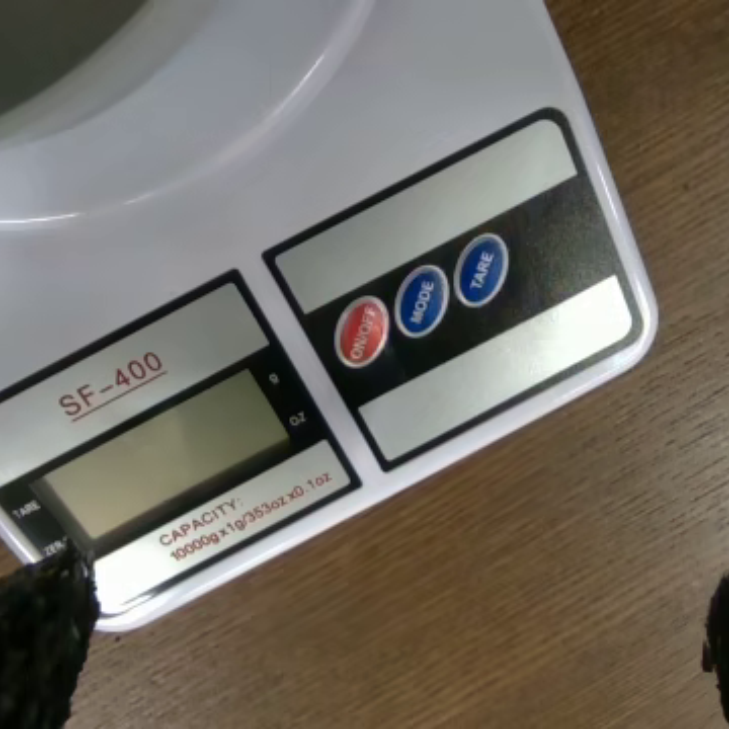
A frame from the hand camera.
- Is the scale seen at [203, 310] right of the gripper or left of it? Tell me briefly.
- left
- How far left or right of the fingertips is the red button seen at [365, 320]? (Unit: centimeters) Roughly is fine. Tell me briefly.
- Maybe 1 cm left.
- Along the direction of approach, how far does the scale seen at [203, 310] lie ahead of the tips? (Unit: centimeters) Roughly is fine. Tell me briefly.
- Approx. 5 cm.
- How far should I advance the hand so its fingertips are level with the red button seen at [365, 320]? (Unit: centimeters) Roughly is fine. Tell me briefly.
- I'd say 6 cm.
